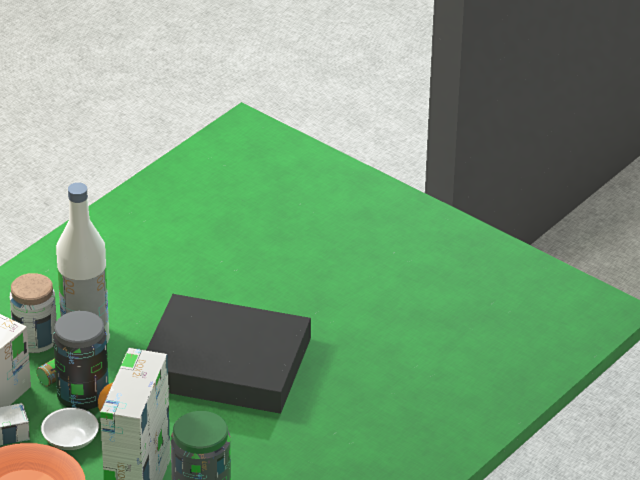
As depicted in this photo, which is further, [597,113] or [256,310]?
[597,113]

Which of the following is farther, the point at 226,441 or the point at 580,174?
the point at 580,174

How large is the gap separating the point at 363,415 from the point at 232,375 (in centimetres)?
21.3

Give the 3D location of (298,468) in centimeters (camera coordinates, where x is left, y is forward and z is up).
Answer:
(3.3, 403.0, -34.7)

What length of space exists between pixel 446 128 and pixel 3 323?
1.274m

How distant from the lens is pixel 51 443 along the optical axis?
4.033m

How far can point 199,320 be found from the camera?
422.7cm

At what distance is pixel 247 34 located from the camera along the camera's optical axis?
6.128 metres

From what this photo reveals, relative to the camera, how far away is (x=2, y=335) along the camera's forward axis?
4072 mm

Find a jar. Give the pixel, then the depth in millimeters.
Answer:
(34,309), 4167 millimeters

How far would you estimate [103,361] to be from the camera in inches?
160.81

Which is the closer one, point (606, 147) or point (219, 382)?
point (219, 382)

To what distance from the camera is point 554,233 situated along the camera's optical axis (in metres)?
5.564

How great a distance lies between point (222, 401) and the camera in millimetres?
4140

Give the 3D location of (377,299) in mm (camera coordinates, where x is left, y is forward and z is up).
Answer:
(-94, 4346, -97)

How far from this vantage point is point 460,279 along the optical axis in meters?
4.390

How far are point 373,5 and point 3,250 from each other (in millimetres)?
1215

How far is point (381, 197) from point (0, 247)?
3.994ft
